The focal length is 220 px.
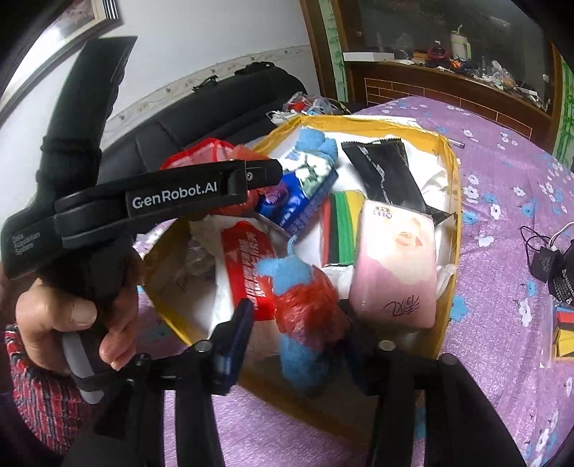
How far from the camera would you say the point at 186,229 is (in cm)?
20.3

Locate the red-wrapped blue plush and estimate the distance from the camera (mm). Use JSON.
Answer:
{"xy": [305, 319], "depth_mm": 94}

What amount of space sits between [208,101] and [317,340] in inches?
48.45

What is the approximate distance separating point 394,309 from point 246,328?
0.246ft

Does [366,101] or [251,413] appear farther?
[366,101]

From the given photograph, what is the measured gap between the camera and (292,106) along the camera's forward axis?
1.008 m

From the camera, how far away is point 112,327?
0.291ft

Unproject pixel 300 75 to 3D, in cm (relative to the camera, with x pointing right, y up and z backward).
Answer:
(6.7, 131.4, -132.6)

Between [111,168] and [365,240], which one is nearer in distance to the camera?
[365,240]

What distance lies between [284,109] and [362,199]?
1122mm

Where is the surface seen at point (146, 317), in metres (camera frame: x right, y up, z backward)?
(-0.146, -0.071, -0.178)

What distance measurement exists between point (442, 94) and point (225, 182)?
1.203 m

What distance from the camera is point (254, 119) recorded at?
105.0cm

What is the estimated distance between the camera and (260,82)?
1018 millimetres

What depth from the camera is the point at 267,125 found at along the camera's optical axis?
40.37 inches

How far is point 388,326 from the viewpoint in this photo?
0.344 ft

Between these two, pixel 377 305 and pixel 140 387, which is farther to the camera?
pixel 377 305

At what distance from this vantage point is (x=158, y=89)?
2.702 ft
